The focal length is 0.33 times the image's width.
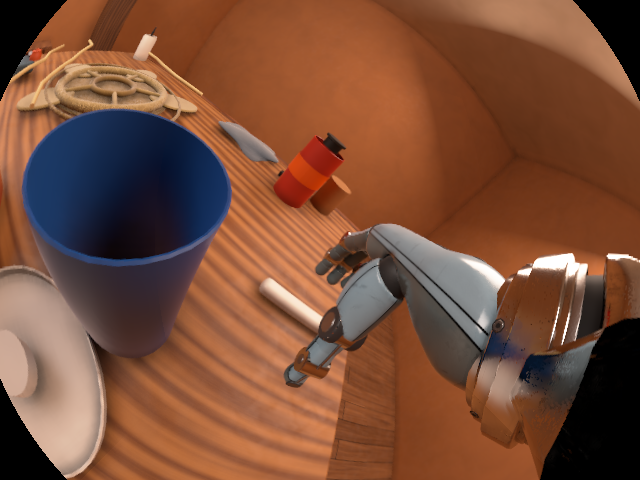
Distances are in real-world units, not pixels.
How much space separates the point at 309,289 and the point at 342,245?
30.5cm

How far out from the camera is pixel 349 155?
8.028 ft

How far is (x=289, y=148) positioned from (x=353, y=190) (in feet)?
3.28

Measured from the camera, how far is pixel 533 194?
4.479 feet

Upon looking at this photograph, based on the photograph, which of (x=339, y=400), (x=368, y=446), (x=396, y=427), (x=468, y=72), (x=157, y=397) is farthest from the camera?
(x=468, y=72)

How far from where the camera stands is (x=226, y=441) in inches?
6.45

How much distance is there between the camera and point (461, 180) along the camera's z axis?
2.27m

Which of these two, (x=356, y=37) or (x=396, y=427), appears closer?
(x=396, y=427)

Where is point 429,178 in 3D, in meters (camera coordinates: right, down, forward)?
(1.405, -0.789, 2.367)

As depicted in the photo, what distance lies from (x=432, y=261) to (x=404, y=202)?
2.78m

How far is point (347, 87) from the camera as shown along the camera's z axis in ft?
6.67

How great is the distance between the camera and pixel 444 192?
7.879 feet

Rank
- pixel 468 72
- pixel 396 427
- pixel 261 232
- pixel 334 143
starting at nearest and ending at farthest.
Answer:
1. pixel 261 232
2. pixel 334 143
3. pixel 396 427
4. pixel 468 72

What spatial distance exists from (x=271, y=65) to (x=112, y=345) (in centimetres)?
304.7

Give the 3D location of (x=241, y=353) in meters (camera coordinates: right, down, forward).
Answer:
(-0.122, 0.176, 0.277)

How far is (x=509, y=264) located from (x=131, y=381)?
223.1cm

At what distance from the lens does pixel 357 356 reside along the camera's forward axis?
145.5 cm

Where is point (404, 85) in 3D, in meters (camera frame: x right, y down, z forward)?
(1.004, -1.835, 1.882)

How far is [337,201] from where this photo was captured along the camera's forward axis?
2.557 feet

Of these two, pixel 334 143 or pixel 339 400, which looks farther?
pixel 334 143

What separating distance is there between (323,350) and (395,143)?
2642 millimetres

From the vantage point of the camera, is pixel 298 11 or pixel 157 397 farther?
pixel 298 11

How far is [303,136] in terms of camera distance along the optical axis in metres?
2.43
